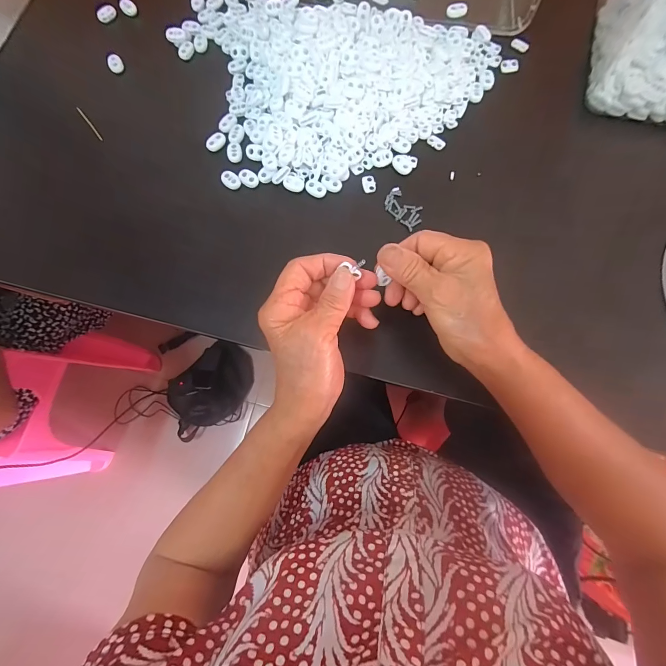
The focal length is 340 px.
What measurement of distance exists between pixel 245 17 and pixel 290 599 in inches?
22.68

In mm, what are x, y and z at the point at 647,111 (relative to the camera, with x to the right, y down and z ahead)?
(318, -223, 340)

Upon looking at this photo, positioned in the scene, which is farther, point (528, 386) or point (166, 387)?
point (166, 387)

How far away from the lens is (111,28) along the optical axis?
0.416 metres

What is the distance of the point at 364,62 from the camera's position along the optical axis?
0.352m

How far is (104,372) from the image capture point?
99.9 centimetres

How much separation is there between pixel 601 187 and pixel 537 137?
0.271ft

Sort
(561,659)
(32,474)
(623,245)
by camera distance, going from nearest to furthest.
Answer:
(561,659)
(623,245)
(32,474)

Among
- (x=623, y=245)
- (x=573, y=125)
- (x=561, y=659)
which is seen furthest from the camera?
(x=573, y=125)

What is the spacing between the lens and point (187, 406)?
3.483 feet

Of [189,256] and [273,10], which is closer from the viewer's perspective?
[273,10]

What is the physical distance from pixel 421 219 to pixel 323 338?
0.603ft

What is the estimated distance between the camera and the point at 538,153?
0.348m

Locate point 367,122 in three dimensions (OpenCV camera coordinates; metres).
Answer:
(0.036, -0.217, 0.348)

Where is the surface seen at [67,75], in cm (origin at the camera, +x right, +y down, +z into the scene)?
(-30.2, -29.2, 38.3)

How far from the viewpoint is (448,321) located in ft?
0.764

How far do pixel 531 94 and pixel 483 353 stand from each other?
0.328m

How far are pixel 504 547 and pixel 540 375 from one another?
0.583ft

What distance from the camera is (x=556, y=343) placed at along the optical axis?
313 millimetres

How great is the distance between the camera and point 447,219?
0.334m

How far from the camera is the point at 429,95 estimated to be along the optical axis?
351mm

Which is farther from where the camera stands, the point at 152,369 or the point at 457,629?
the point at 152,369

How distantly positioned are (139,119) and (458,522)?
2.006 feet
